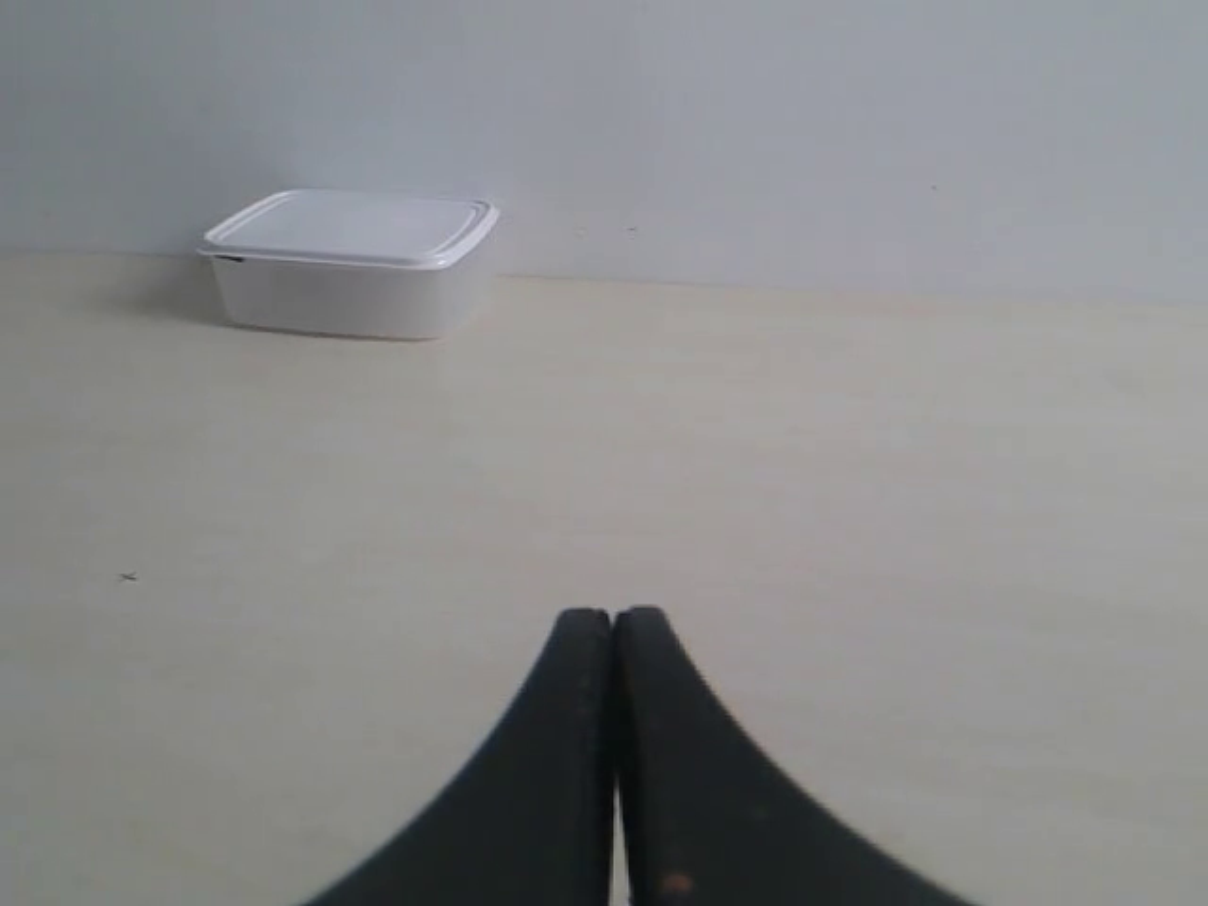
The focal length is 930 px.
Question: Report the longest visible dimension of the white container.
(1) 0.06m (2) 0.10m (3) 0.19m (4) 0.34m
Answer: (3) 0.19m

